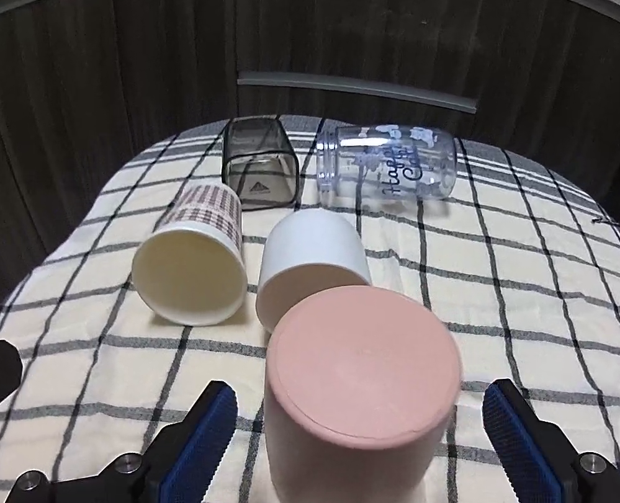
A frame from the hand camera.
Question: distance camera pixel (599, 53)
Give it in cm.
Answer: 60.0 cm

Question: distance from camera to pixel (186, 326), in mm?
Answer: 244 mm

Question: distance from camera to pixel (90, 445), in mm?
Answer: 175 mm

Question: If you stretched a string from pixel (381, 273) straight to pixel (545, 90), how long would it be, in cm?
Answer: 76.3 cm

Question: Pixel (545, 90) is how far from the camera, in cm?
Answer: 71.5 cm

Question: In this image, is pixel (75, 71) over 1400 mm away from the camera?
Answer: no

